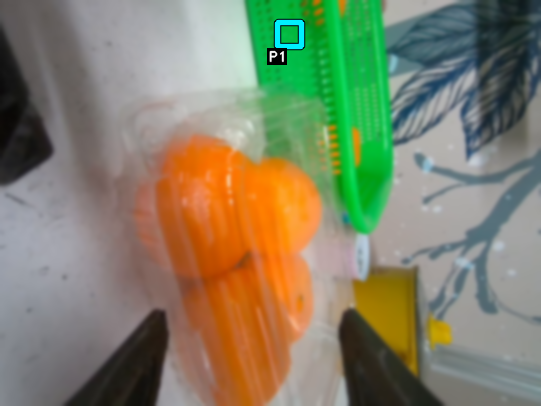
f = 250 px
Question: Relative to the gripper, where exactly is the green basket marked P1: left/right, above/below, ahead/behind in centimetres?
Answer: right: 3.2; up: 9.5; forward: 21.6

